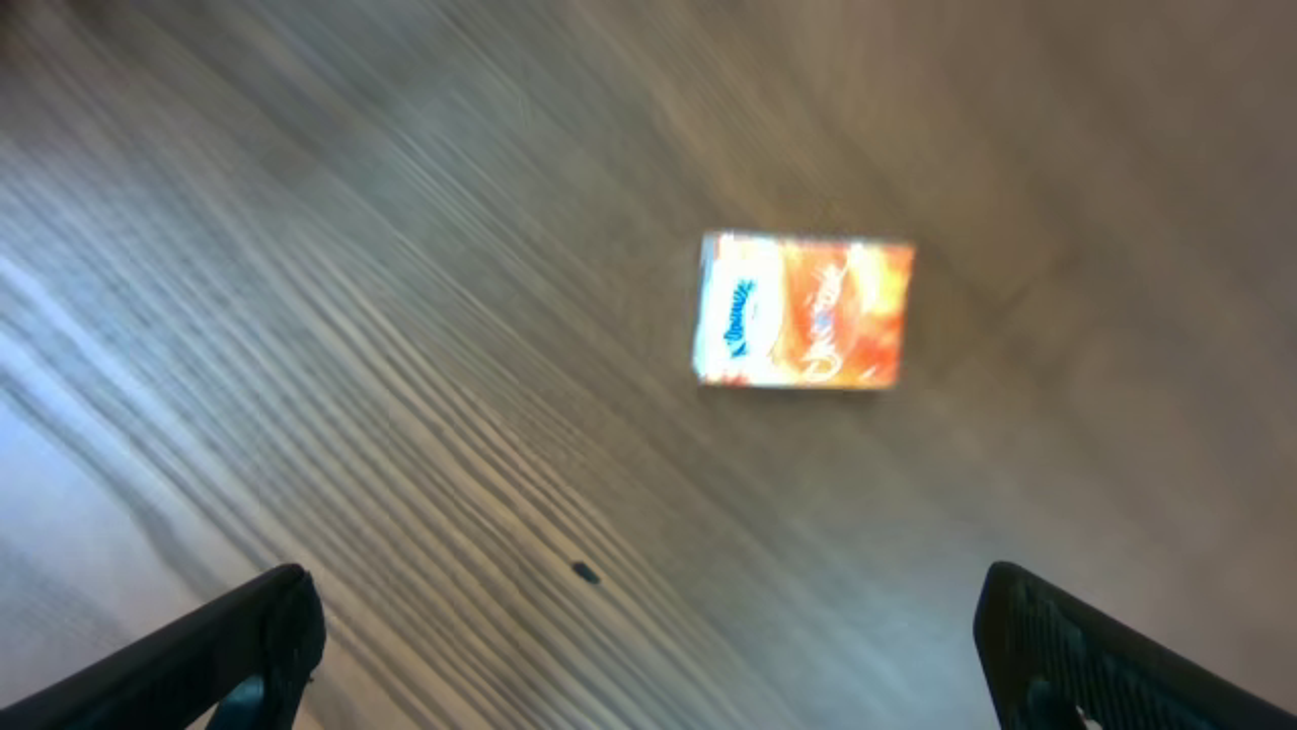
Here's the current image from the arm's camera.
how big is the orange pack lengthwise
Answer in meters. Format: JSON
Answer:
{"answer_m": 0.074}
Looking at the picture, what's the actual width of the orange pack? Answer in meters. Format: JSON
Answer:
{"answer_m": 0.051}
